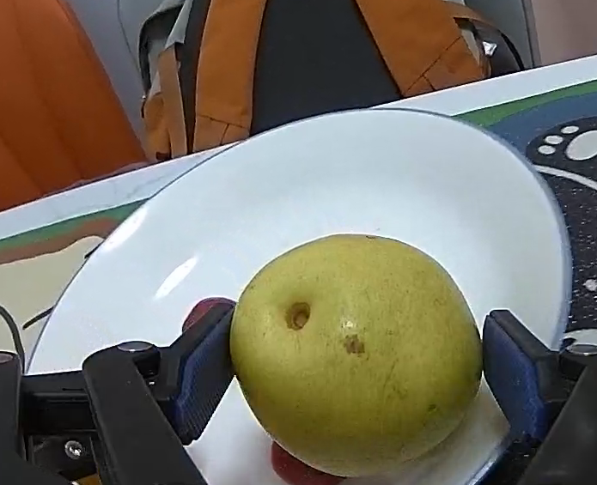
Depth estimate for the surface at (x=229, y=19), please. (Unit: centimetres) 58.9 centimetres
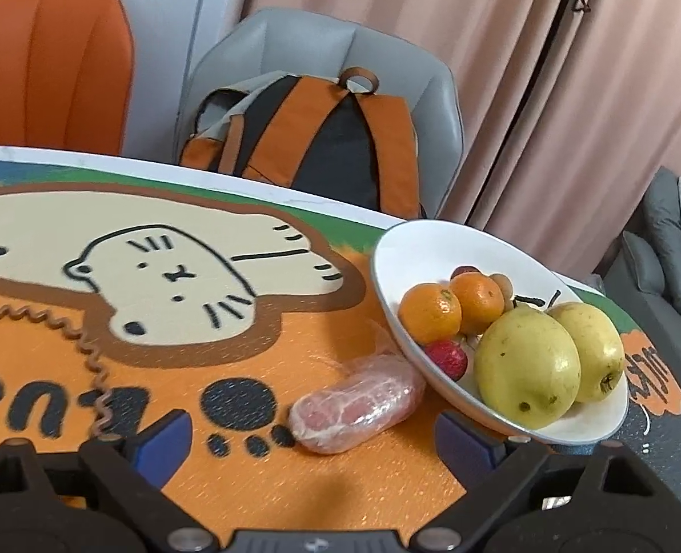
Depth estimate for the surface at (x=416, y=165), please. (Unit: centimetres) 62.2 centimetres
